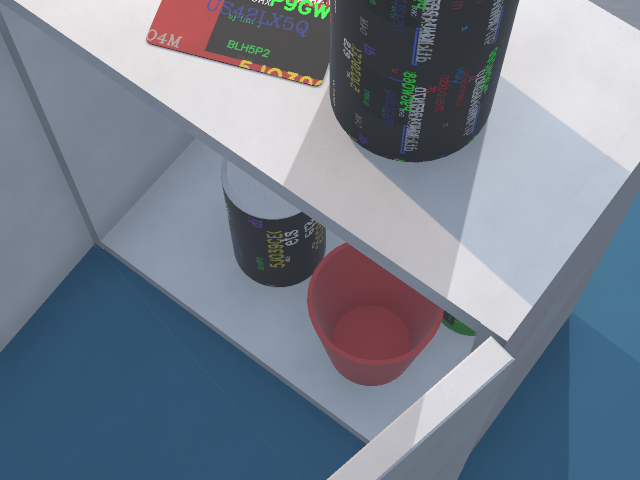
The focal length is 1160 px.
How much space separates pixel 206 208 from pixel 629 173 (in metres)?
0.398

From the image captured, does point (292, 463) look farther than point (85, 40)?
Yes

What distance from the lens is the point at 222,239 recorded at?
0.836 meters

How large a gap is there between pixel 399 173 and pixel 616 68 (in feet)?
0.379

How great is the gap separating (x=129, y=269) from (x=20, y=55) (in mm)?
257

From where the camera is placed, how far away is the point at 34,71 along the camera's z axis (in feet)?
2.083

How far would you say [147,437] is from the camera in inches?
31.14

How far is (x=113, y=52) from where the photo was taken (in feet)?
1.777

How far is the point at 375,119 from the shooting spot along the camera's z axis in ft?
1.594

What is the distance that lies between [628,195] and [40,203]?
36.7 cm

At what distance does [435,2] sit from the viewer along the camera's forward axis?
0.403 meters

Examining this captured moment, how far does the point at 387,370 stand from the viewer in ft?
2.402

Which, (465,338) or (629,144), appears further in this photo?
(465,338)

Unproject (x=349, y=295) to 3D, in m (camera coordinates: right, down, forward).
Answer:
(0.020, 0.038, 0.791)

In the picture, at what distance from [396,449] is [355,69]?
153 mm

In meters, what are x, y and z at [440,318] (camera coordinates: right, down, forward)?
(0.075, 0.049, 0.720)

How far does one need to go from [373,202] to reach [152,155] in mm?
348

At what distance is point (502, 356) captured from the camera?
0.481m

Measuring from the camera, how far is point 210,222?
842 mm

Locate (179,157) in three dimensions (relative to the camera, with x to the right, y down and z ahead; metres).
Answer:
(-0.104, -0.061, 0.864)
